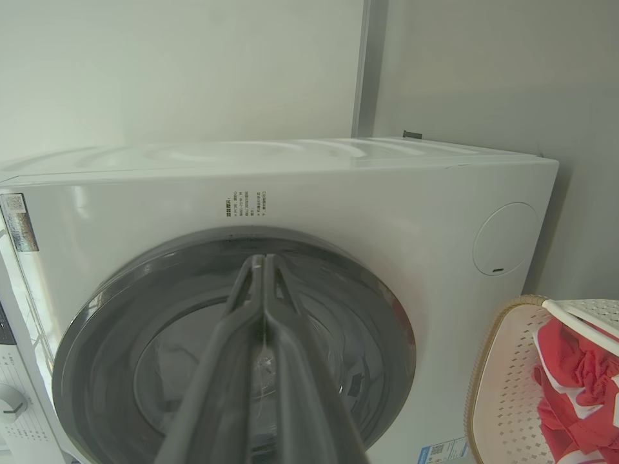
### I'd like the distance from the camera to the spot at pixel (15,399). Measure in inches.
15.7 inches.

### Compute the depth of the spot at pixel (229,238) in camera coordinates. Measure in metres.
About 0.347 metres from the camera.

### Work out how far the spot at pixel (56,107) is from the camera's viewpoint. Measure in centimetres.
Somewhere near 76.8 centimetres.

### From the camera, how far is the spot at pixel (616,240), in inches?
Close to 16.3 inches.

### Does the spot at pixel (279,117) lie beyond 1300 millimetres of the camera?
No

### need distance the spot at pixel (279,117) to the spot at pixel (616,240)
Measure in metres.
The distance is about 0.764 metres.

